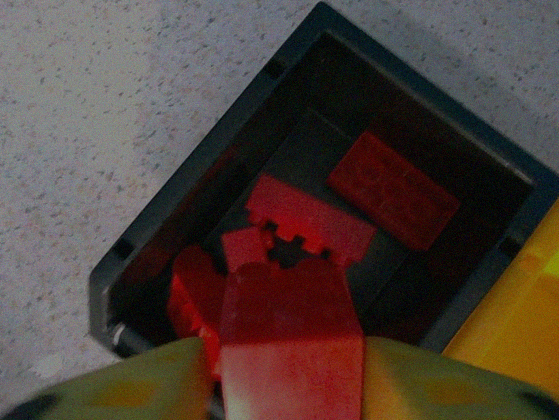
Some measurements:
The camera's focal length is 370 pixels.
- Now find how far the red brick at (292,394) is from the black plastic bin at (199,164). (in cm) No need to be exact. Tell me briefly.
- 9 centimetres
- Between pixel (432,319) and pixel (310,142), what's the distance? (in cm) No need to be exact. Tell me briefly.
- 12 centimetres or so.
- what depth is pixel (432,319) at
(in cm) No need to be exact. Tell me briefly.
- About 14 centimetres from the camera.
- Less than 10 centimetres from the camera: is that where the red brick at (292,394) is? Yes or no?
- Yes
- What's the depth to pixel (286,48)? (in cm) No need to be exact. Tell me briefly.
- About 14 centimetres from the camera.
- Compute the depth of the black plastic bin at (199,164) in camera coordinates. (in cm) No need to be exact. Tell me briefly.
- About 14 centimetres.
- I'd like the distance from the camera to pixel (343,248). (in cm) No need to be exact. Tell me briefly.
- Around 18 centimetres.
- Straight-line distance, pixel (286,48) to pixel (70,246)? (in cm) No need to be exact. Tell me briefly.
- Close to 17 centimetres.
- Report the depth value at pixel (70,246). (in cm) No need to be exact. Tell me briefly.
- About 21 centimetres.
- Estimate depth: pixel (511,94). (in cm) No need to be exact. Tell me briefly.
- Around 22 centimetres.
